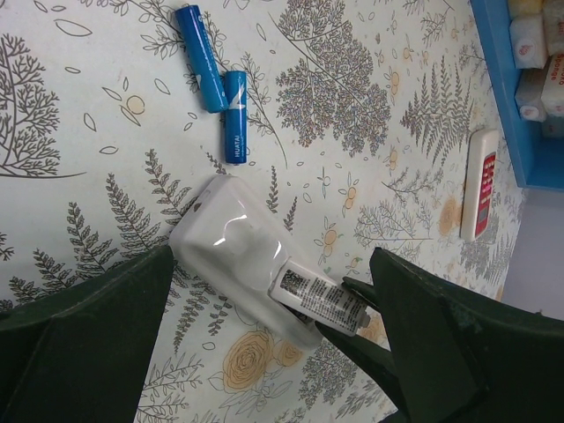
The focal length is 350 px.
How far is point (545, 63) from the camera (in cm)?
41.2
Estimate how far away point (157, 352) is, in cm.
16.9
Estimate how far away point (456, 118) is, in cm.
35.5
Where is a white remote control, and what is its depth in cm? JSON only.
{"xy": [485, 141], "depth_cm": 38.1}
